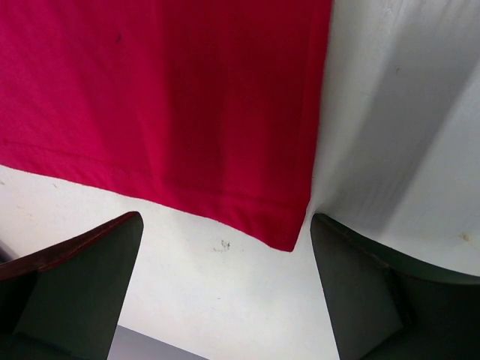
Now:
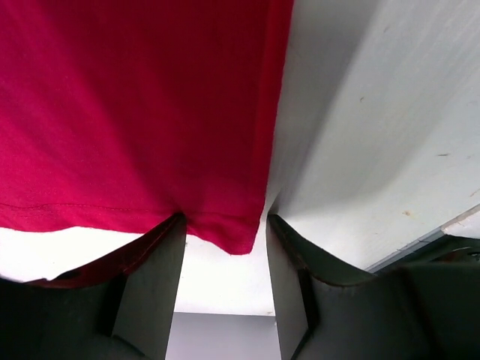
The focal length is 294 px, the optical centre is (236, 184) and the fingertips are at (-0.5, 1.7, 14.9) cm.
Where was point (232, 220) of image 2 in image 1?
[268, 205]
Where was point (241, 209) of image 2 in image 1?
[281, 193]
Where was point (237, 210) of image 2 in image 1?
[274, 194]
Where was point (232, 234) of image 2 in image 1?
[270, 222]
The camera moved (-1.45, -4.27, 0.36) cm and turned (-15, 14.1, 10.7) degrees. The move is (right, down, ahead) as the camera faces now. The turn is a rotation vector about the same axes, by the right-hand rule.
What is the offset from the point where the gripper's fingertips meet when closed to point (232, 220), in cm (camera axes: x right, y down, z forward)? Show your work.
Same point in image 1: (268, 205)
Lens distortion: small
Without the rotation = (268, 205) rotated by (15, -14.1, -10.7) degrees = (191, 128)
Disparity in y = 128 - 220 = -92 px
Pixels from centre = 128 - 184 = -56 px
Depth = (focal length * move down - pixels from centre * move ahead) / disparity = (294 * (-4.27) - (-56) * 0.36) / (-92) = (-1255.38 - (-20.16)) / (-92) = -1235.22 / (-92) = 13.4 cm
Right of the camera = (x - centre x) * depth / focal length = (232 - 236) * 13.4 / 294 = -0.2 cm
Down from the camera = (y - centre y) * depth / focal length = (220 - 184) * 13.4 / 294 = 1.6 cm
From the fingertips = (right, down, depth) - fingertips = (-0.2, 1.6, 13.4) - (-0.5, 1.7, 14.9) = (0.3, -0.1, -1.5) cm
Between the fingers? maybe
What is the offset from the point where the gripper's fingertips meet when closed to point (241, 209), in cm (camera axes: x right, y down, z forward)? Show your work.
Same point in image 1: (281, 193)
Lens distortion: small
Without the rotation = (281, 193) rotated by (15, -14.1, -10.7) degrees = (202, 113)
Disparity in y = 113 - 209 = -96 px
Pixels from centre = 113 - 184 = -71 px
Depth = (focal length * move down - pixels from centre * move ahead) / disparity = (294 * (-4.27) - (-71) * 0.36) / (-96) = (-1255.38 - (-25.56)) / (-96) = -1229.82 / (-96) = 12.8 cm
Right of the camera = (x - centre x) * depth / focal length = (241 - 236) * 12.8 / 294 = 0.2 cm
Down from the camera = (y - centre y) * depth / focal length = (209 - 184) * 12.8 / 294 = 1.1 cm
From the fingertips = (right, down, depth) - fingertips = (0.2, 1.1, 12.8) - (-0.5, 1.7, 14.9) = (0.7, -0.6, -2.1) cm
Between the fingers? no
